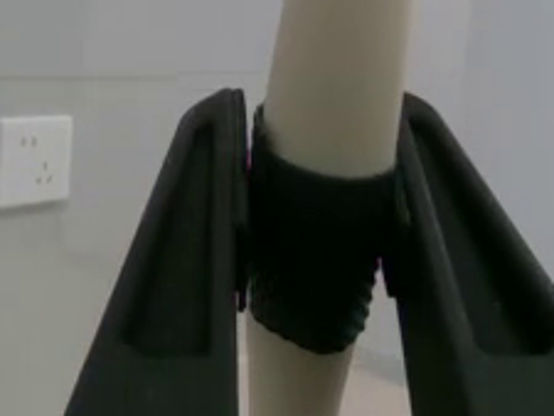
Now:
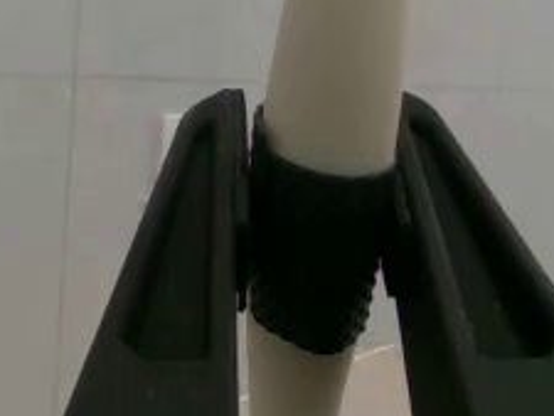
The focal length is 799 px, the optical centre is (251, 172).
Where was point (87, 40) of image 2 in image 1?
out of view
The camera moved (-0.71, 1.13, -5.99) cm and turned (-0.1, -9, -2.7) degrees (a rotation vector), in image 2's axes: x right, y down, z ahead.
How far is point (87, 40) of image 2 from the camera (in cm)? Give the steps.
In image 1: out of view, so can't triangulate
Depth: about 68.2 cm
